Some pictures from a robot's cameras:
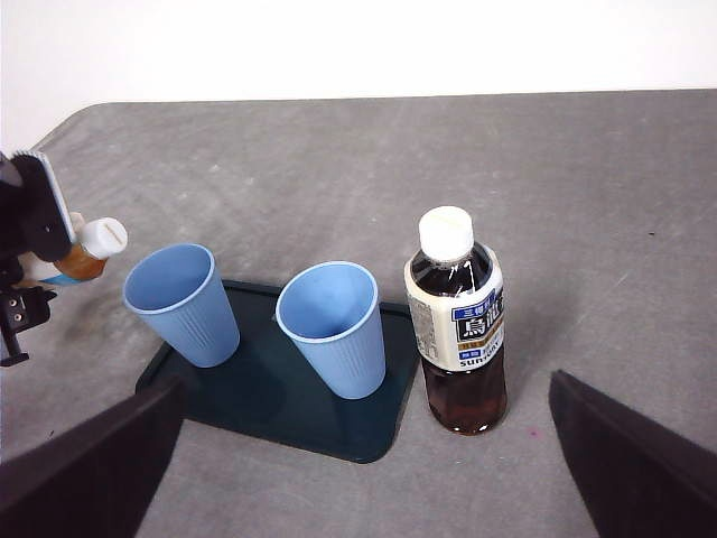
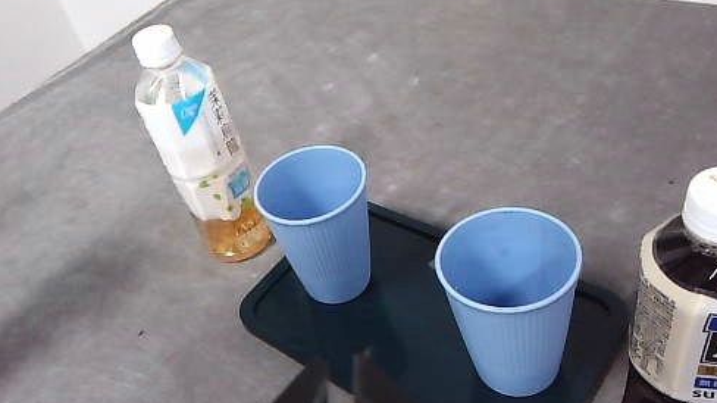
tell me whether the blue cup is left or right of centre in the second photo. right
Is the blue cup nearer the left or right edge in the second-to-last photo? left
